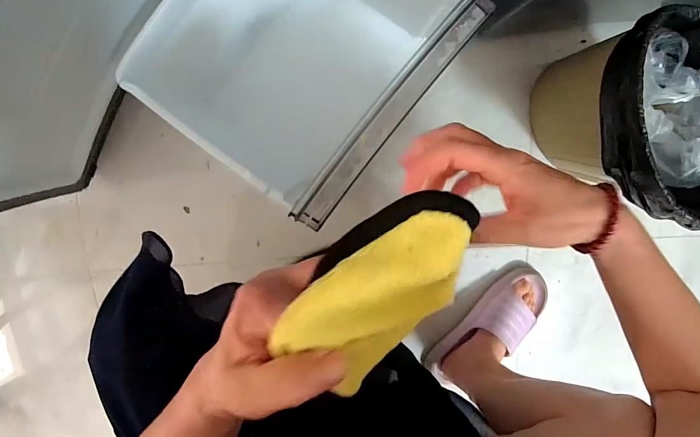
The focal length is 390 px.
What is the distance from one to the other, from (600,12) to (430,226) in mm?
666

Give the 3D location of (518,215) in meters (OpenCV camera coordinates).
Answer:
(0.107, -0.003, 0.237)

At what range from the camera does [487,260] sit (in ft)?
2.04

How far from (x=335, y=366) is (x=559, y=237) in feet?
0.55

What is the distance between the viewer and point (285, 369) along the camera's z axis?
162 mm

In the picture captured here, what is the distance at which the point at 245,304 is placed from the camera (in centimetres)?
18.2

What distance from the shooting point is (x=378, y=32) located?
1.916 feet

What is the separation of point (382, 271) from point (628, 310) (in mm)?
224

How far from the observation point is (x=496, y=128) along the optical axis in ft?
1.89

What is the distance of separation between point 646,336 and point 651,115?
30.1 centimetres

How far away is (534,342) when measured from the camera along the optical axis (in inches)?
25.62

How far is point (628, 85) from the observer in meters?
0.30

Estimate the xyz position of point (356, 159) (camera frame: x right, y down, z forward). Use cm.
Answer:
(0.6, -6.0, 39.6)

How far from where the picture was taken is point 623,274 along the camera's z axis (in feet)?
0.76

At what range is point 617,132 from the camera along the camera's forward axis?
0.34m

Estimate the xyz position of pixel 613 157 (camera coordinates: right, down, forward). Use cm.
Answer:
(28.7, -7.7, 36.1)
